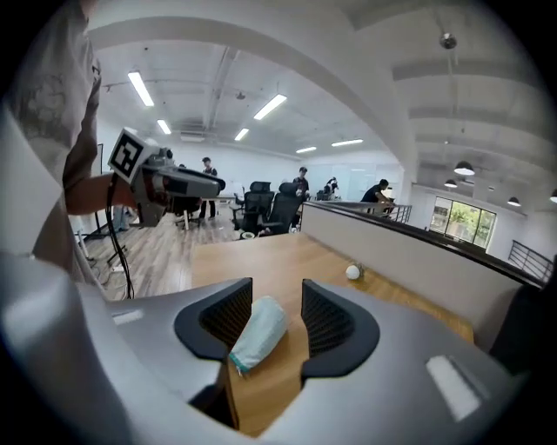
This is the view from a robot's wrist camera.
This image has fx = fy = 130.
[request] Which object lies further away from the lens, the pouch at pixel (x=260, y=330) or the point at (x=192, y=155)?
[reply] point at (x=192, y=155)
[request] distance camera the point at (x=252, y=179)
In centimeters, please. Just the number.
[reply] 602.2
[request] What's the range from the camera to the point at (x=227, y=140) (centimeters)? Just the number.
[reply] 514.8
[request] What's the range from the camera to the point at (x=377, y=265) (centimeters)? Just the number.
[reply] 57.8
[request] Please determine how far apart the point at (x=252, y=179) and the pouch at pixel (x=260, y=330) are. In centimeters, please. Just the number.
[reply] 623.3
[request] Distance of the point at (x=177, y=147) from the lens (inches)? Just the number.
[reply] 172.3
